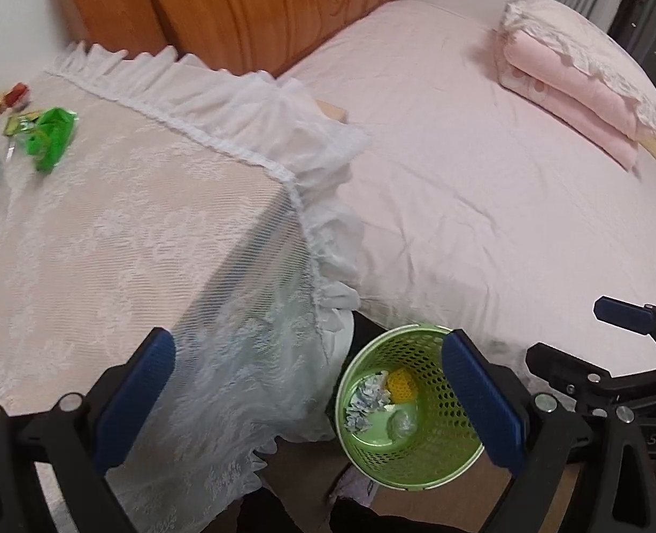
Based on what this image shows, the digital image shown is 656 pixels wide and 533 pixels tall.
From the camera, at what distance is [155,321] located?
0.193 meters

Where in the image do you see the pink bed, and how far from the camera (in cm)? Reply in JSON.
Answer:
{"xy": [473, 164], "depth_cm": 70.3}

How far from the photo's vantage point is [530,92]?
84.9 cm

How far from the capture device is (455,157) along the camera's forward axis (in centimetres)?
70.5

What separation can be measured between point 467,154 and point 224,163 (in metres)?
0.656

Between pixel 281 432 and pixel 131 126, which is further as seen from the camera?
pixel 281 432

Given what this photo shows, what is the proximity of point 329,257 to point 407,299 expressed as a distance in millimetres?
296

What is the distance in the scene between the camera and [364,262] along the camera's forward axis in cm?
59.0

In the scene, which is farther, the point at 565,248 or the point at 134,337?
the point at 565,248

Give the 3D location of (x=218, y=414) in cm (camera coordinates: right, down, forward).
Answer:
(-13.2, 18.5, 36.4)

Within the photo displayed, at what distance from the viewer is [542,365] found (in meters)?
0.142

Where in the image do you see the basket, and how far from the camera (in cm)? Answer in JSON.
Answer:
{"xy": [447, 464], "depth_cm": 44.0}

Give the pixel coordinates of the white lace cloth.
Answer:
(125, 229)

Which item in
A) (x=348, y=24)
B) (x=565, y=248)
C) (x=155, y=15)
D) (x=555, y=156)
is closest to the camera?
(x=155, y=15)

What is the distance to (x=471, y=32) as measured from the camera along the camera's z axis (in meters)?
1.083

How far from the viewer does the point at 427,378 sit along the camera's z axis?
652 mm

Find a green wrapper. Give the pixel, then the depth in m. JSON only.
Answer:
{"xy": [48, 138], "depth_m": 0.223}

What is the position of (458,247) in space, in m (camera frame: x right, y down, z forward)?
(0.252, -0.034, 0.599)

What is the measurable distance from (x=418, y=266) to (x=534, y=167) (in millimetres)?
493

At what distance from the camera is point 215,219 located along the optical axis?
227 mm

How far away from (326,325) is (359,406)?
12.90 inches
